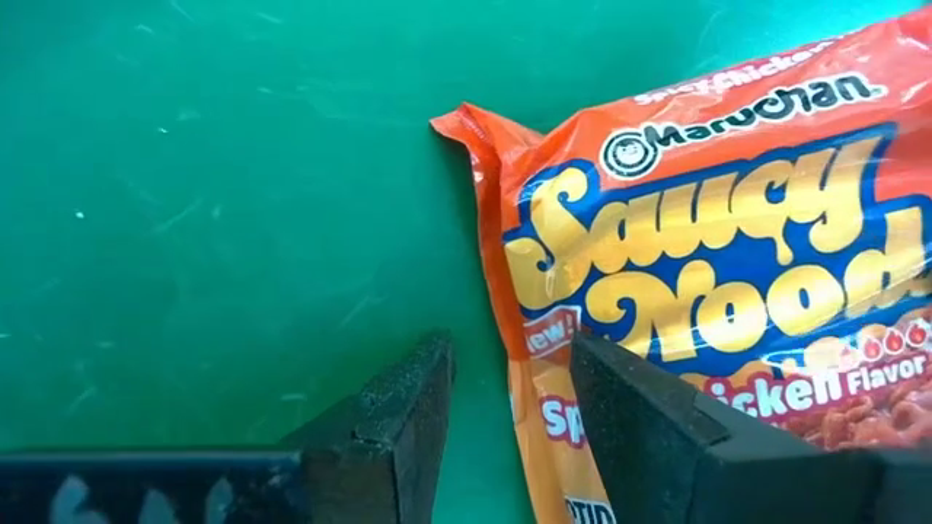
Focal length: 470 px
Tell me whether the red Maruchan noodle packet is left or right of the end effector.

Right.

